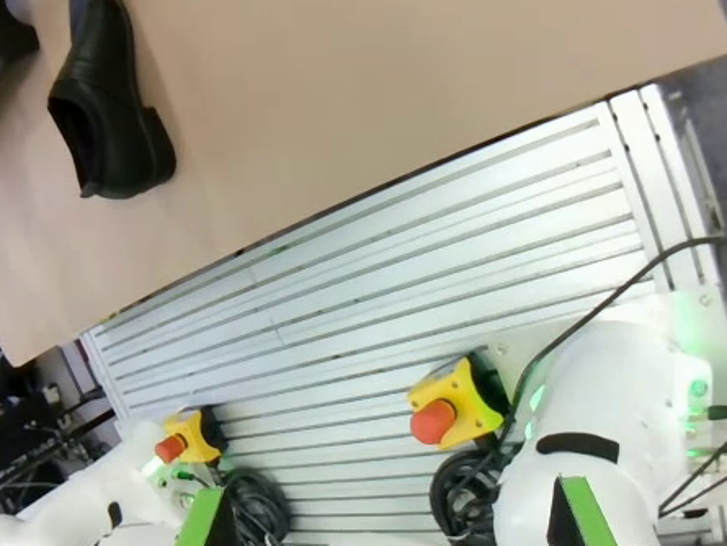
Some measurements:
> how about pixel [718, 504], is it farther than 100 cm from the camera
No.
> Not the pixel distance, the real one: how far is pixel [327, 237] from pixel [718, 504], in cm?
53.1 cm.
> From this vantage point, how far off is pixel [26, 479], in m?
2.944 m.
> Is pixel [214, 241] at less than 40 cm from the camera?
No.
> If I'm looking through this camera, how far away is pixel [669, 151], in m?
0.464 m.
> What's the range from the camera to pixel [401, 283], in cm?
65.1 cm.
